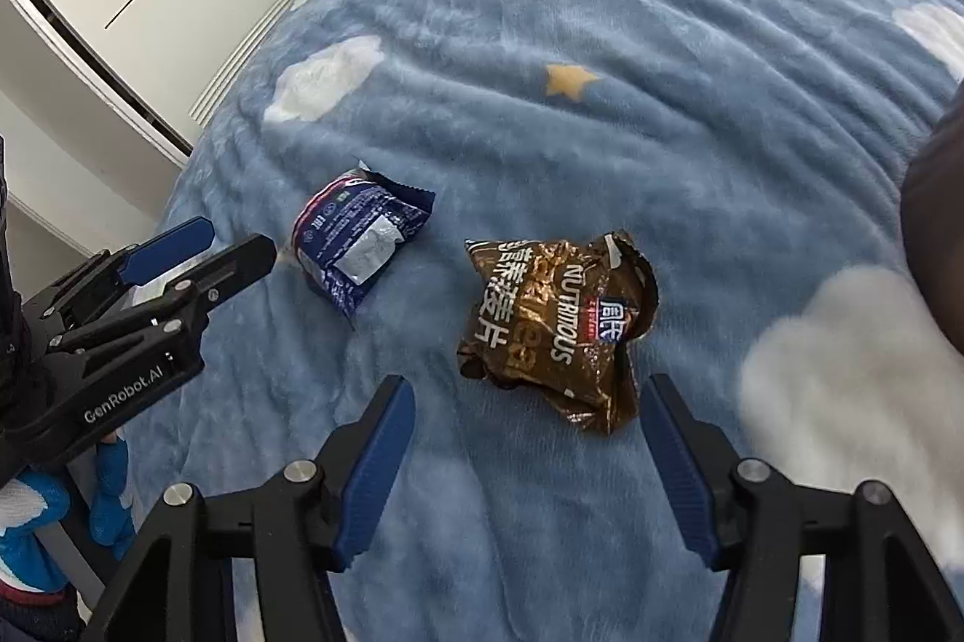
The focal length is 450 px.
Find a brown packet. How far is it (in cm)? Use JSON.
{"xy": [558, 315], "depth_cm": 16.3}
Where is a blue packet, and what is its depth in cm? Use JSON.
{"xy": [351, 229], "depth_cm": 22.1}
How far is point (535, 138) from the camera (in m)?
0.24
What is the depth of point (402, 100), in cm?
29.4
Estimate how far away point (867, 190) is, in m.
0.17
